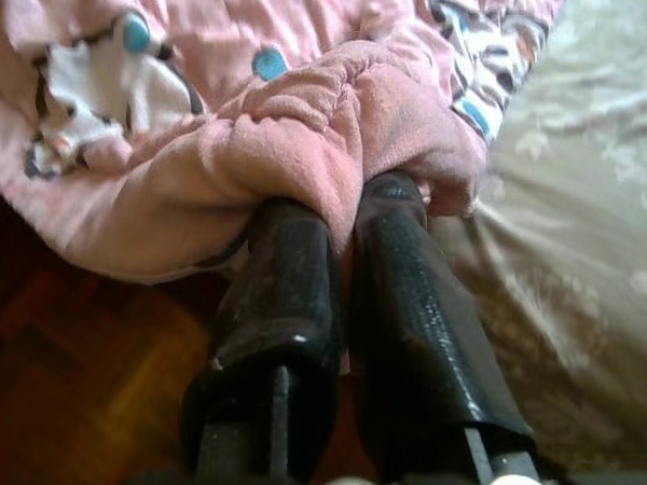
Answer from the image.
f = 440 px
> Distance between the point at (498,78) and the point at (450,462) please
In centimetres, please.
Approx. 40 cm.
> what depth is the point at (636,79) at
In centimetres, please.
Approx. 40 cm.
> What's the camera depth reading for the point at (373,127) in centimetres?
Approx. 9 cm.
> From the point at (373,127), how far is the point at (164,88) in centimetres?
Approx. 30 cm.
> What depth would a depth sensor at the camera report for the point at (164,88) in centimetres?
Approx. 34 cm.
> Looking at this photo, what's the depth of the point at (498,78) in centimetres?
Approx. 39 cm.
> Looking at this photo, what's the depth of the point at (450,462) in centimetres?
Approx. 7 cm.
> For the point at (357,146) and the point at (537,176), whose distance to the camera is larger?
The point at (537,176).
